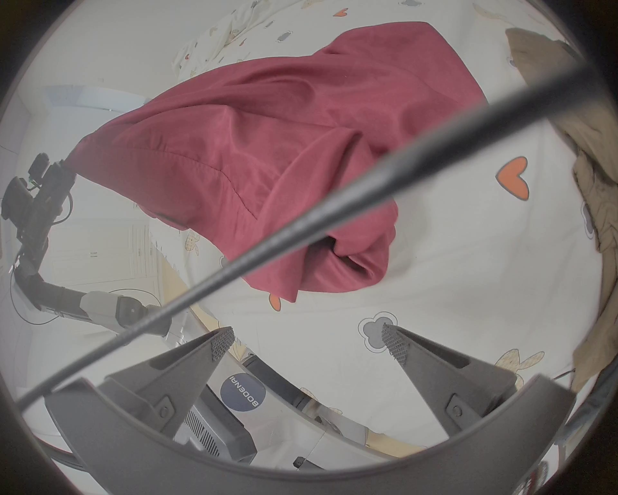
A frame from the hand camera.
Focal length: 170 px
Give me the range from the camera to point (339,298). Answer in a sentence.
The distance between the camera and point (339,298) comes out to 180 millimetres.
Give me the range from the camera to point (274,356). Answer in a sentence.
The distance between the camera and point (274,356) comes out to 248 millimetres.
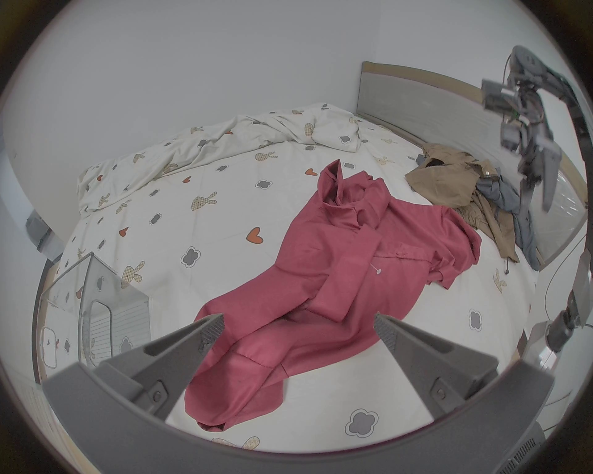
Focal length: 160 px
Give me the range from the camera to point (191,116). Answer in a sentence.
The distance between the camera and point (191,116) comes out to 670 millimetres.
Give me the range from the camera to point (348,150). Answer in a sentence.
The distance between the camera and point (348,150) comes out to 547 millimetres.
